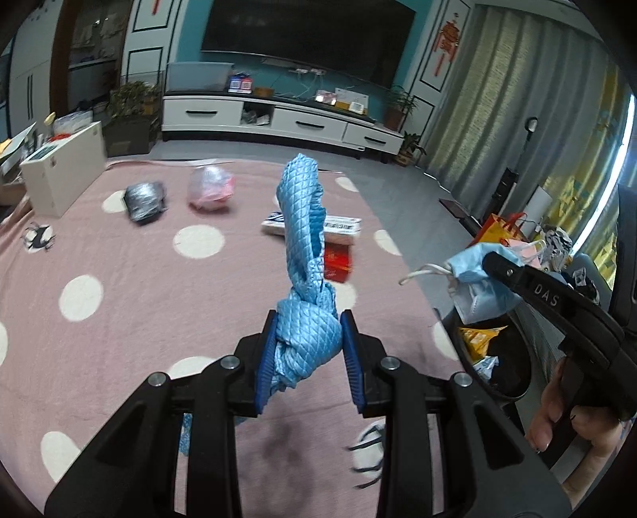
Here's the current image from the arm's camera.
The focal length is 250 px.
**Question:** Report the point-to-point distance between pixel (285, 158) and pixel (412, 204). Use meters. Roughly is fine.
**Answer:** 1.0

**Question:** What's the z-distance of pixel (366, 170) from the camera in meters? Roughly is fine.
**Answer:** 1.9

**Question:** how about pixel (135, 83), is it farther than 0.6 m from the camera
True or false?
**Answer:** True.

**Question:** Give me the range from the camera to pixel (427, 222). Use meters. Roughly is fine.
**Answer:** 1.5

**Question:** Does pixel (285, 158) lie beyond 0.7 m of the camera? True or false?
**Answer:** True.

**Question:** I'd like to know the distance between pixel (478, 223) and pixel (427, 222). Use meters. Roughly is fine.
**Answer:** 0.6

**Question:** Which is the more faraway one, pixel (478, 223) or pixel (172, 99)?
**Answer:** pixel (478, 223)

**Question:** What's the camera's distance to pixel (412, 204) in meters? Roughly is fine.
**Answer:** 1.6

